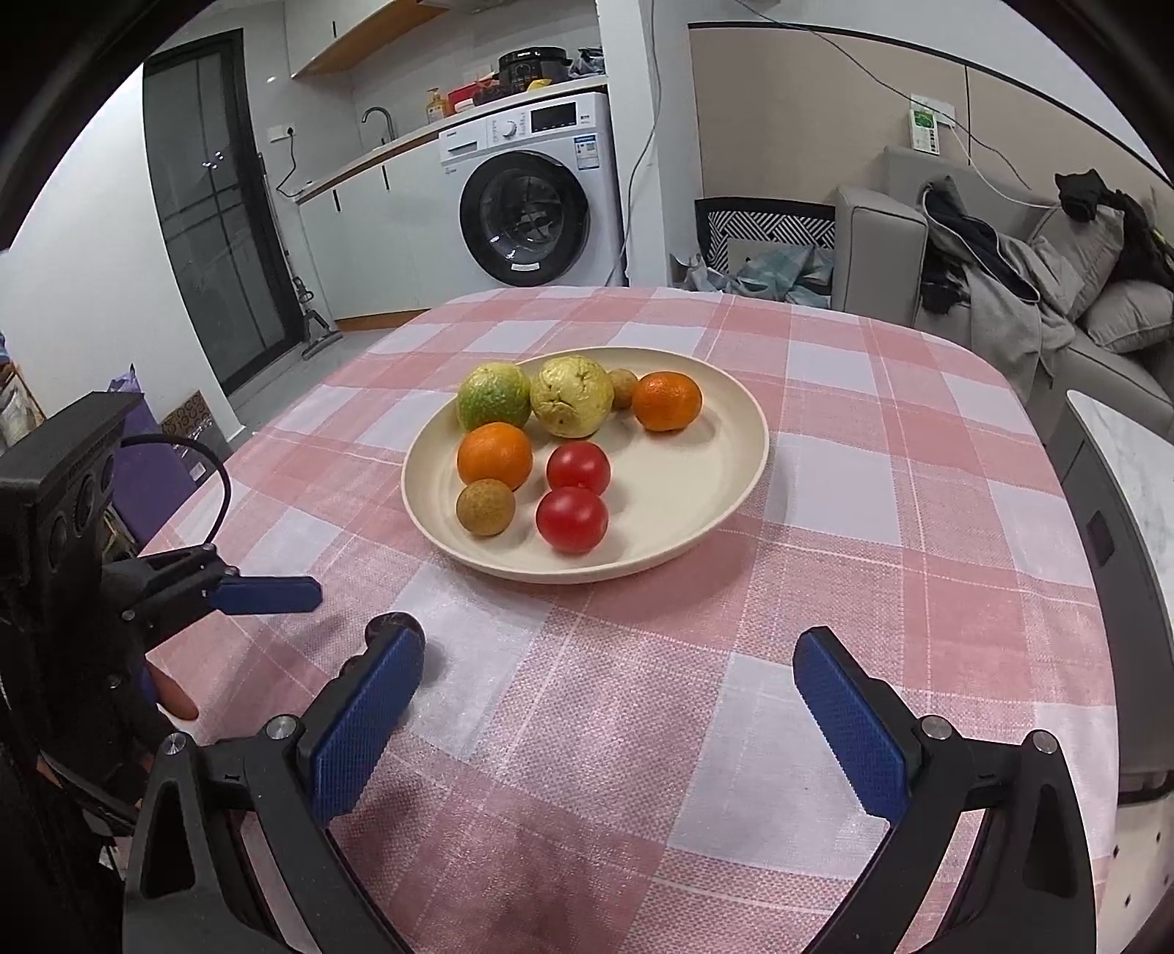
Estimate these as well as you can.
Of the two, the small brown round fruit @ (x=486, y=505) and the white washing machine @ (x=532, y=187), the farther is the white washing machine.
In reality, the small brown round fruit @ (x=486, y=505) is 2.8 cm wide.
